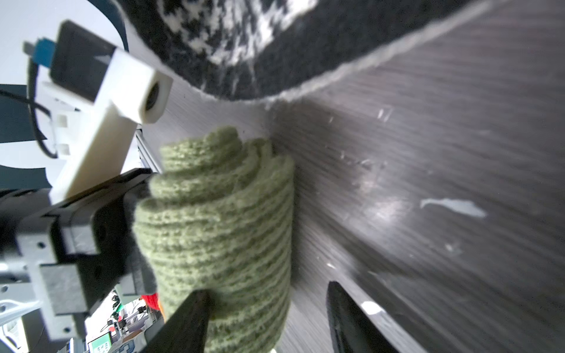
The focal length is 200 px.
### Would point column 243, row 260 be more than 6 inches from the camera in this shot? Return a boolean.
False

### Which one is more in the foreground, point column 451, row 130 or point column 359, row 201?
Point column 451, row 130.

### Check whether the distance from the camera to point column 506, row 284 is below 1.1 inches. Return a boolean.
False

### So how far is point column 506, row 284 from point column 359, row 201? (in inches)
My estimate is 2 inches.

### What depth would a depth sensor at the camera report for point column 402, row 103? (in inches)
It's about 3 inches away.

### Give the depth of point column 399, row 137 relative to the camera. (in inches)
Its depth is about 3 inches.

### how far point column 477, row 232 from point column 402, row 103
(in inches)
~2 inches

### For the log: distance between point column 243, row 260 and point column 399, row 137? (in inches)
About 3 inches apart.

